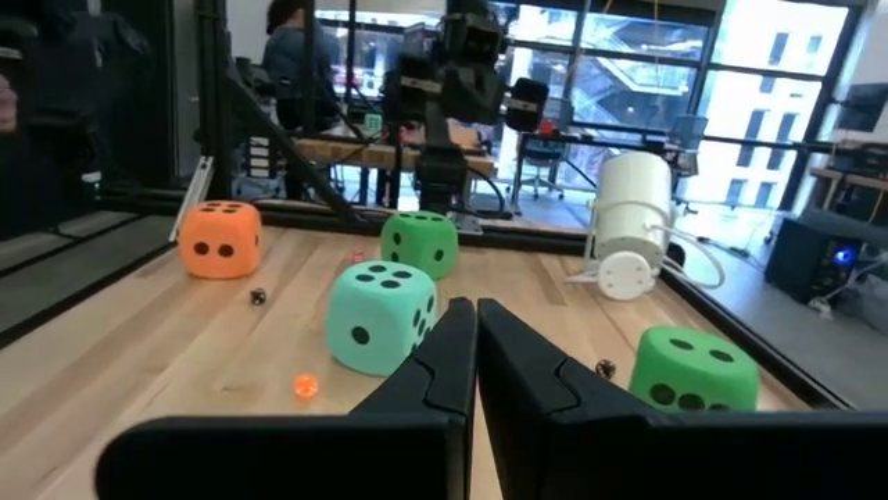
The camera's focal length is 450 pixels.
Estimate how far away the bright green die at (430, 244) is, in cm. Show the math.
Actual size: about 10.6 cm
Opposite edges: (384, 225), (457, 255)
Apparent size = sqrt((457 - 384)^2 + (255 - 225)^2) = 79 px
Distance from the camera = focal length * actual size / apparent size = 450 * 10.6 / 79 = 60.4 cm
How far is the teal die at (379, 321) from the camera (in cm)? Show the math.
Actual size: about 10.4 cm
Opposite edges: (369, 374), (392, 262)
Apparent size = sqrt((392 - 369)^2 + (374 - 262)^2) = 114 px
Distance from the camera = focal length * actual size / apparent size = 450 * 10.4 / 114 = 41.1 cm
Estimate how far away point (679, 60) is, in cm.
407.2
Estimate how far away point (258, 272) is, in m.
0.576
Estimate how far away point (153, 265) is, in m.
0.561
